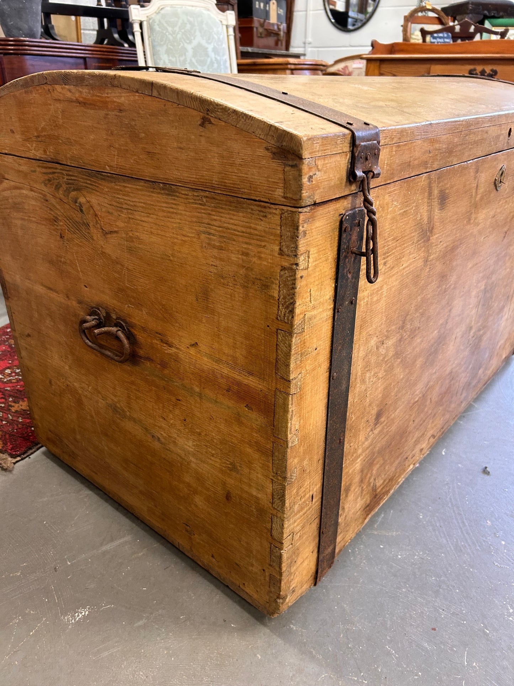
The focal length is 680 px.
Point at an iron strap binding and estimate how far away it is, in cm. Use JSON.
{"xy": [328, 114], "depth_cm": 80.6}
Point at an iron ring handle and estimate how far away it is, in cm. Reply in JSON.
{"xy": [102, 331], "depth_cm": 100.9}
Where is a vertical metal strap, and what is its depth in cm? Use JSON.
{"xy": [340, 380], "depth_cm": 91.5}
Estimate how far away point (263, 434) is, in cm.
88.3
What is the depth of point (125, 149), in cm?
88.0
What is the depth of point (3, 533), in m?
1.187
